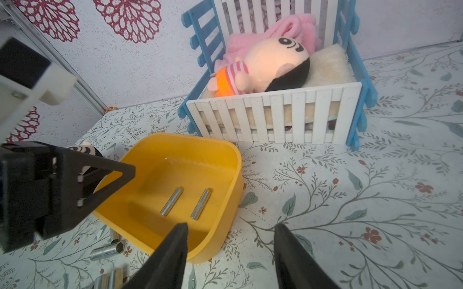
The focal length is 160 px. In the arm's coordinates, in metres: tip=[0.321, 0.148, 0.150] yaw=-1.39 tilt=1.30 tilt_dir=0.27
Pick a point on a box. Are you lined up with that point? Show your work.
Box: at (225, 200)
Spot straight below the gripper: (265, 280)
Error right in the image ≈ -0.027 m
Error up in the image ≈ 0.062 m
Image right, in the arm's axes = (cos(yaw), sin(yaw)) = (cos(-1.39), sin(-1.39)) = (0.180, -0.984)
Image up, in the arm's axes = (-sin(yaw), cos(yaw)) = (0.984, 0.180)
Move = error right * image right + error up * image up = -0.027 * (0.180, -0.984) + 0.062 * (0.984, 0.180) = (0.056, 0.038) m
Goal = tip + move = (0.321, 0.148) + (0.056, 0.038) = (0.377, 0.186) m
Distance to move = sqrt(0.056^2 + 0.038^2) = 0.068 m
Lined up (within 0.02 m)? 0.068 >= 0.02, so no
